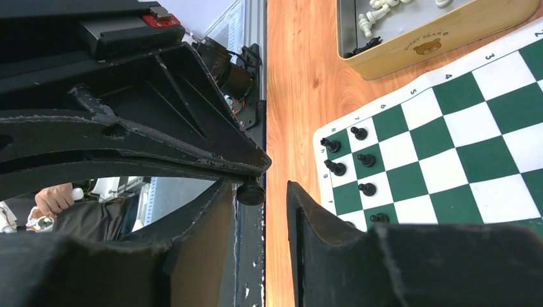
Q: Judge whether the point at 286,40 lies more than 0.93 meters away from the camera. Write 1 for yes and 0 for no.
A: 0
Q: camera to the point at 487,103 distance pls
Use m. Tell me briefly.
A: Close to 0.263 meters.
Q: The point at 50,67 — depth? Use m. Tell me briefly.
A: The camera is 0.094 meters from the point at 50,67.
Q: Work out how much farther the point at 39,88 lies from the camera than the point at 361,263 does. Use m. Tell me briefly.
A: It's 0.049 meters deeper.
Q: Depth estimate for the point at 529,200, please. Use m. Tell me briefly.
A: It's about 0.225 meters away.
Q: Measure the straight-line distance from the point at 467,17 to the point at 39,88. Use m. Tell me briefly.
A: Best guess: 0.327 meters.
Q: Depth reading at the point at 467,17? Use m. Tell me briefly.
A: Its depth is about 0.257 meters.
